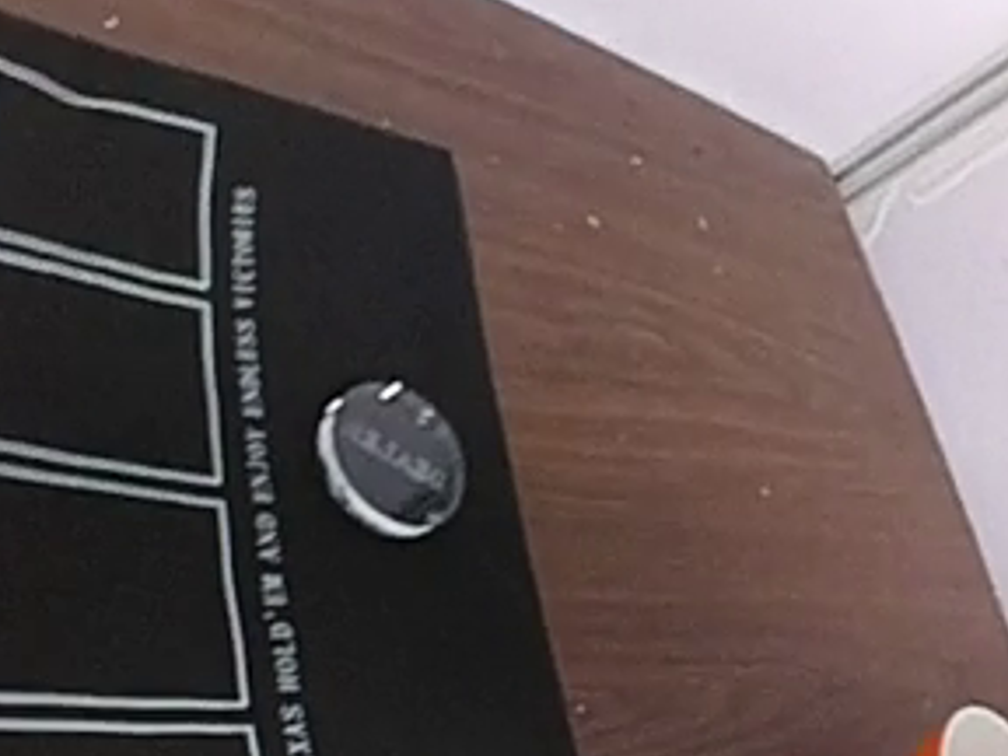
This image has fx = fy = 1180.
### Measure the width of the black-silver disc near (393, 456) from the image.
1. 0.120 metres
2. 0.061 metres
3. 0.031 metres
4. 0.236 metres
2.

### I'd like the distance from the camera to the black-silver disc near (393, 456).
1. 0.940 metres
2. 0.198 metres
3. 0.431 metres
3.

